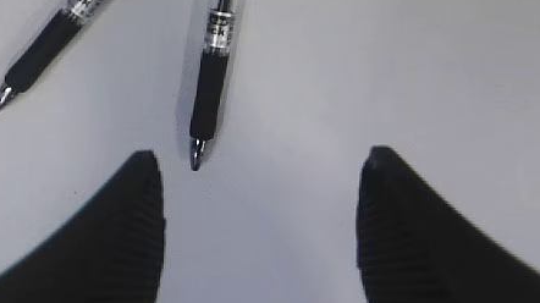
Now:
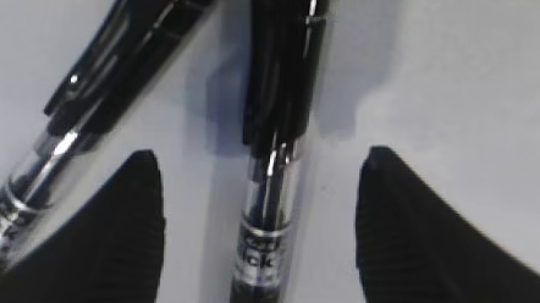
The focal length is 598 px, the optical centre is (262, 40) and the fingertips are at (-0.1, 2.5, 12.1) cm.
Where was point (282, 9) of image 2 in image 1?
out of view
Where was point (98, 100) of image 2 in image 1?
out of view
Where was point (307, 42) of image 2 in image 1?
out of view
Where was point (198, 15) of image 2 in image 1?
out of view
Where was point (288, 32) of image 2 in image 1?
out of view
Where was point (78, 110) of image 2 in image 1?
out of view
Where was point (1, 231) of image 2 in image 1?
[84, 1]
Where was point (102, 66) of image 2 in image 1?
out of view
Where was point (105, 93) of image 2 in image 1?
out of view
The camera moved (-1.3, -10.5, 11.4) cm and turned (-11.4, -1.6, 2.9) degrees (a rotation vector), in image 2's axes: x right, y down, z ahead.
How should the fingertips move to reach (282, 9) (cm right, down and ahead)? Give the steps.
In image 1: out of view, so can't triangulate
Estimated depth ≈ 11.7 cm
Right of the camera = (x - centre x) · depth / focal length = (282 - 262) · 11.7 / 598 = 0.4 cm
Down from the camera = (y - centre y) · depth / focal length = (9 - 40) · 11.7 / 598 = -0.6 cm
From the fingertips = (right, down, depth) - fingertips = (0.4, -0.6, 11.7) - (-0.1, 2.5, 12.1) = (0.5, -3.1, -0.4) cm
Would the fingertips close on that exact spot? no
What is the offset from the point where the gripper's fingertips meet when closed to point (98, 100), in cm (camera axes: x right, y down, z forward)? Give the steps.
In image 1: out of view, so can't triangulate
Estimated depth ≈ 12.4 cm
Right of the camera = (x - centre x) · depth / focal length = (98 - 262) · 12.4 / 598 = -3.4 cm
Down from the camera = (y - centre y) · depth / focal length = (100 - 40) · 12.4 / 598 = 1.2 cm
From the fingertips = (right, down, depth) - fingertips = (-3.4, 1.2, 12.4) - (-0.1, 2.5, 12.1) = (-3.3, -1.3, 0.3) cm
Would the fingertips close on that exact spot? maybe
